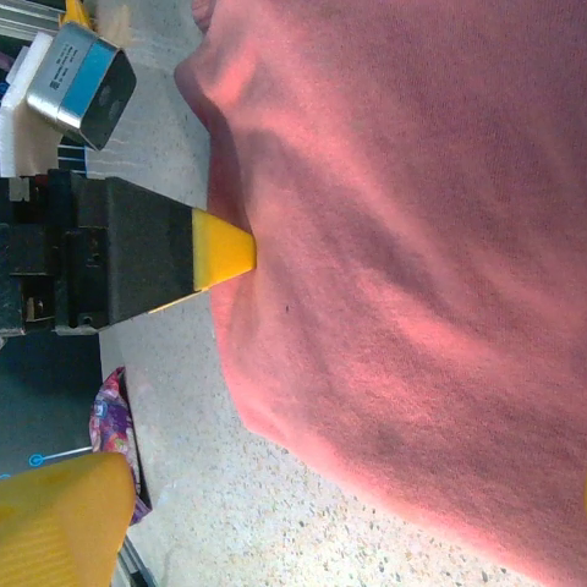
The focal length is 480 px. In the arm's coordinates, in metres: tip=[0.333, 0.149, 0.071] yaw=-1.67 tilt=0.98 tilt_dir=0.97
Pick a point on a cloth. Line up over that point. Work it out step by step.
Cloth: at (486, 190)
Going straight down, the gripper lands at: (510, 426)
Offset right in the image ≈ -0.005 m
Offset up in the image ≈ 0.061 m
Image right, in the arm's axes = (cos(yaw), sin(yaw)) = (cos(-1.67), sin(-1.67)) = (-0.099, -0.995)
Image up, in the arm's axes = (-sin(yaw), cos(yaw)) = (0.995, -0.099)
Move = offset right × image right + offset up × image up = -0.005 × (-0.099, -0.995) + 0.061 × (0.995, -0.099) = (0.061, -0.001) m
Goal = tip + move = (0.333, 0.149) + (0.061, -0.001) = (0.394, 0.148) m
Distance to move = √(0.061² + (-0.001)²) = 0.061 m
Lined up before moving (within 0.02 m)? 0.061 ≥ 0.02, so no
